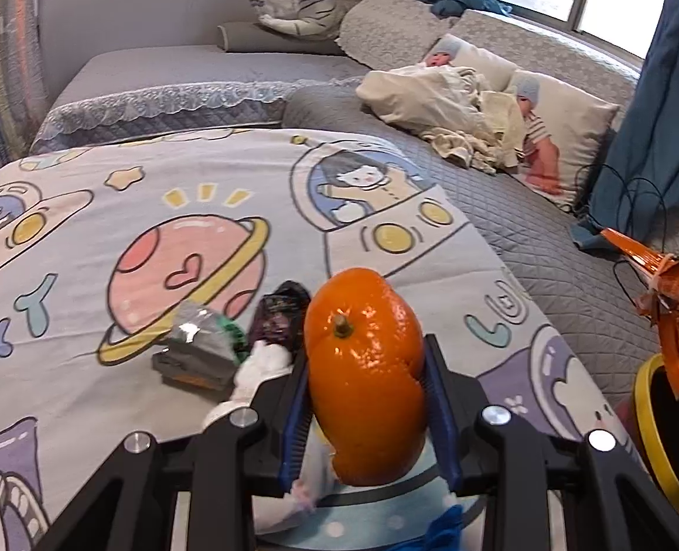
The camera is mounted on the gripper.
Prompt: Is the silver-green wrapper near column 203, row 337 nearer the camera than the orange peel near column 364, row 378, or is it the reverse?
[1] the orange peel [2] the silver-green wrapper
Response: 1

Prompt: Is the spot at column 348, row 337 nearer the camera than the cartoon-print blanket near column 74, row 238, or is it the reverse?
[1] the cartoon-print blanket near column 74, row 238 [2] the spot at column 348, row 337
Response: 2

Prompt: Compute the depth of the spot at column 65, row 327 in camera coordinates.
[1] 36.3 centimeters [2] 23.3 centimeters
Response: 2

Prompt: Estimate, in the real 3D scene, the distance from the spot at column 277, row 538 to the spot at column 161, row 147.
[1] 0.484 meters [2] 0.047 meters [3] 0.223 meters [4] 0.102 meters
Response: 1

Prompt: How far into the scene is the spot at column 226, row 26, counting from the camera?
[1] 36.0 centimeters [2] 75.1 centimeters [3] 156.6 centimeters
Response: 3

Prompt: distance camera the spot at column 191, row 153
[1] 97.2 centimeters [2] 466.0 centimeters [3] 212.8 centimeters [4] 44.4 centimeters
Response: 4

